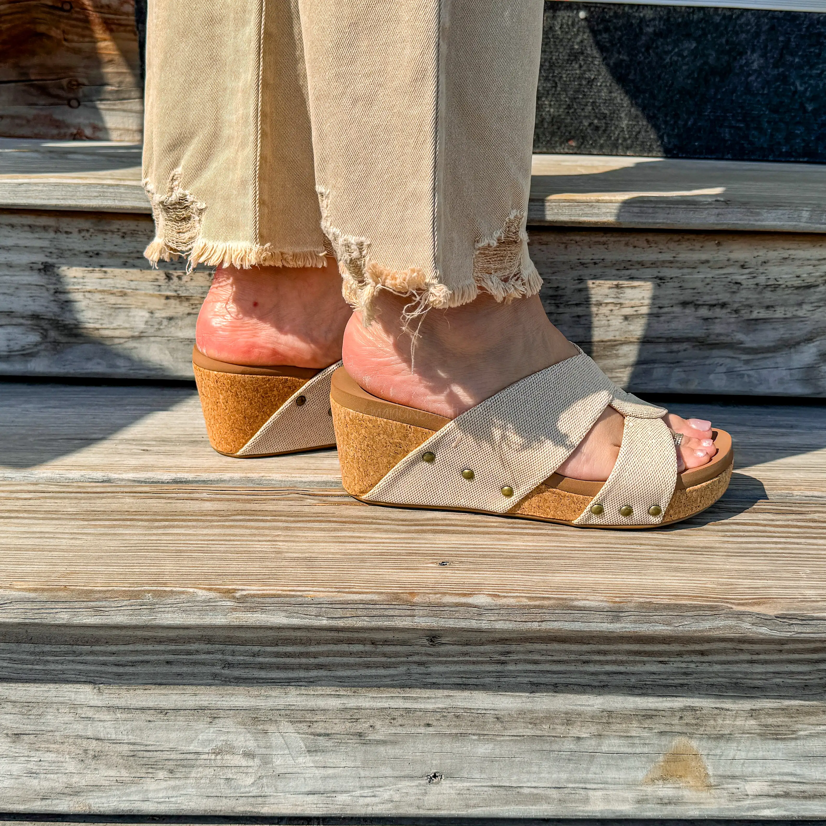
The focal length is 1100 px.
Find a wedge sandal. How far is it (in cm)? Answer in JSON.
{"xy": [522, 453], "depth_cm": 68.5}
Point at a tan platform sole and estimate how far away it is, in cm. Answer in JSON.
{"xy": [552, 500], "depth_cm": 69.6}
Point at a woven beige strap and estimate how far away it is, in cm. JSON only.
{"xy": [503, 442], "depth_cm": 68.5}
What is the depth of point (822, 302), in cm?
89.2
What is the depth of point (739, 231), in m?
0.87
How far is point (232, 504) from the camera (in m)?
0.72
